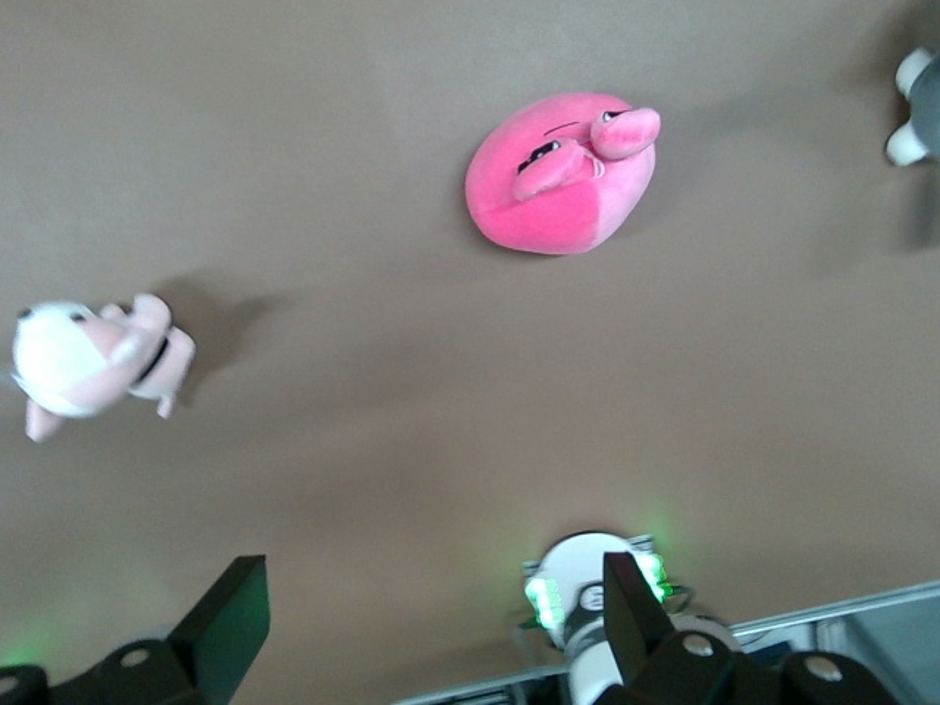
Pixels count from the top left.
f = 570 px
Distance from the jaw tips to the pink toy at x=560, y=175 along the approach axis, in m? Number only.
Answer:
0.307
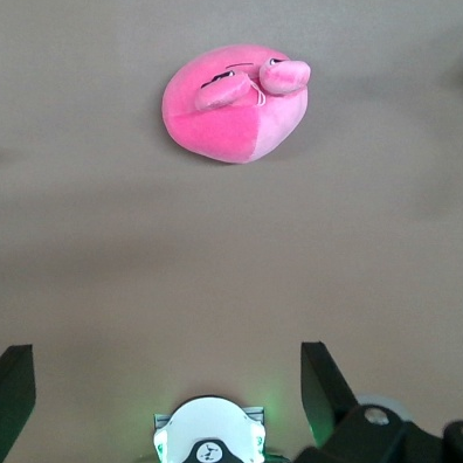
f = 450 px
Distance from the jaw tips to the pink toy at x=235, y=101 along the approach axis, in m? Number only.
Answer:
0.359
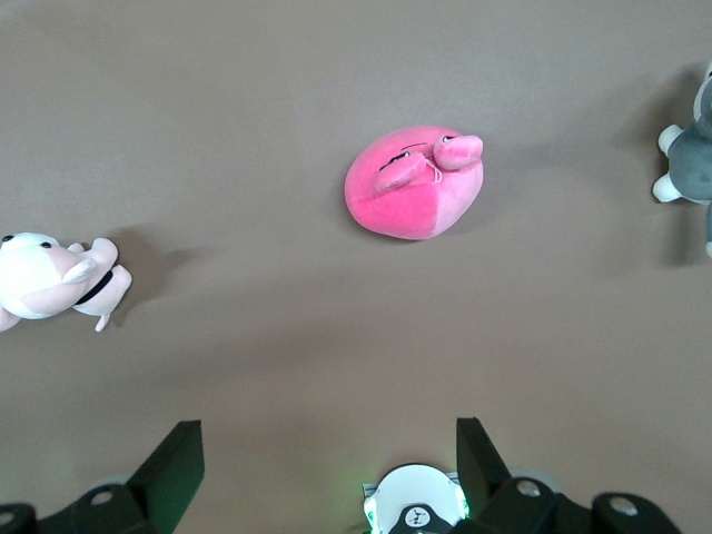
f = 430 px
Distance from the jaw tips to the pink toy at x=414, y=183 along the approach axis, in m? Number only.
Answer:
0.363
